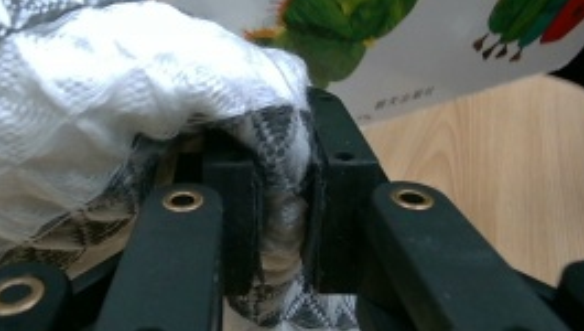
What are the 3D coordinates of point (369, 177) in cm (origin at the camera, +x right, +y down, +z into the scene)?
(1.3, 0.2, 8.5)

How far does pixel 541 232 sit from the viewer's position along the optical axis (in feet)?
0.955

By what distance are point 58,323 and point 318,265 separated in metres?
0.048

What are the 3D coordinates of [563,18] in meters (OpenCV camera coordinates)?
(0.090, -0.050, 0.169)

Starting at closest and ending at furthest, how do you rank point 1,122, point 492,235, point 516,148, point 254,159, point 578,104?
point 1,122, point 254,159, point 492,235, point 516,148, point 578,104

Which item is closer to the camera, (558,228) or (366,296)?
(366,296)

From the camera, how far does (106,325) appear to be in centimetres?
5.1

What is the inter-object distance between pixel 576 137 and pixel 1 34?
0.404 m

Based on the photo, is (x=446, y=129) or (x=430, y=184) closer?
(x=430, y=184)

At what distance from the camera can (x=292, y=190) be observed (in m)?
0.088

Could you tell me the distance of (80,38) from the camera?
64 mm

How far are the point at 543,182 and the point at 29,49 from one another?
333mm

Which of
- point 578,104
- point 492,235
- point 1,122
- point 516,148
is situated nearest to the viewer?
point 1,122

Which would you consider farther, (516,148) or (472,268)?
(516,148)

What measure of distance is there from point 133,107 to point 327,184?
36mm

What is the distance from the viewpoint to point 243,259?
0.275 feet

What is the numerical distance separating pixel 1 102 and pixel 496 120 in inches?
14.56

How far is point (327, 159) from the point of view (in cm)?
8.4

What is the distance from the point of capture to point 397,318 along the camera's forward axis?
78 millimetres

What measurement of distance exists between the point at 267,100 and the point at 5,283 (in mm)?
45

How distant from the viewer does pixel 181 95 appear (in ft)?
0.222

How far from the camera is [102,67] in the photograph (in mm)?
64

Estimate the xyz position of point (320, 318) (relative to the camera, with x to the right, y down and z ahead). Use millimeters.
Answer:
(6, 34, 110)
